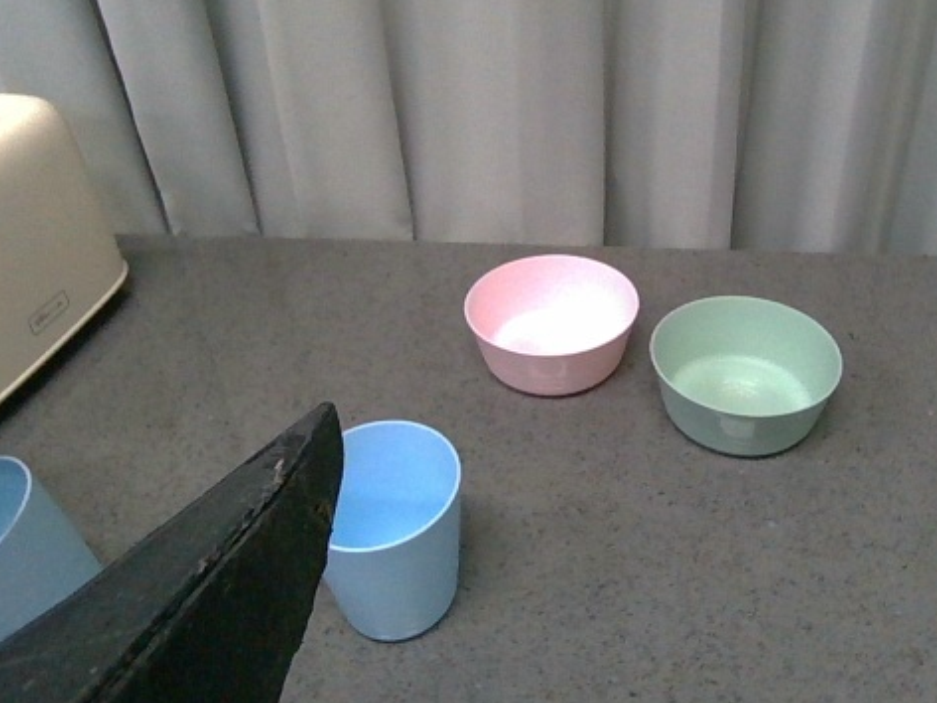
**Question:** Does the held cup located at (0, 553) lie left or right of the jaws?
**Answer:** Left.

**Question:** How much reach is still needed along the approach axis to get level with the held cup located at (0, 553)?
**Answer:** 13.6 centimetres.

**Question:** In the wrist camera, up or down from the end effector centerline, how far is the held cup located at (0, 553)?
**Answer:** Down by 19.6 centimetres.

